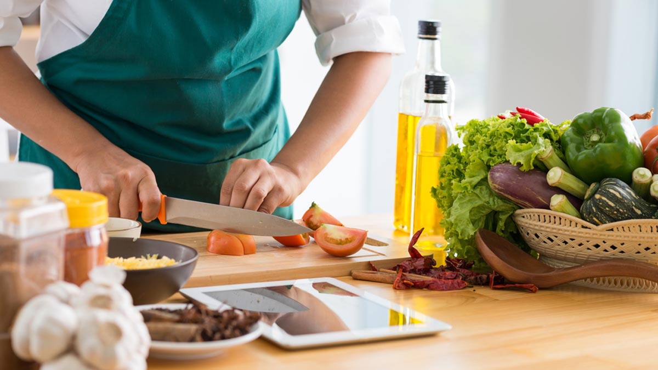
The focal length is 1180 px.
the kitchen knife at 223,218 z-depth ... 1.54 meters.
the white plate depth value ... 1.11 meters.
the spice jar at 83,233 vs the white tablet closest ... The spice jar.
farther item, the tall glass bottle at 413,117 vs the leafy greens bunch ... The tall glass bottle.
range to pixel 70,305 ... 1.01 meters.
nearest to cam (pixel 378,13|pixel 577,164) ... Pixel 577,164.
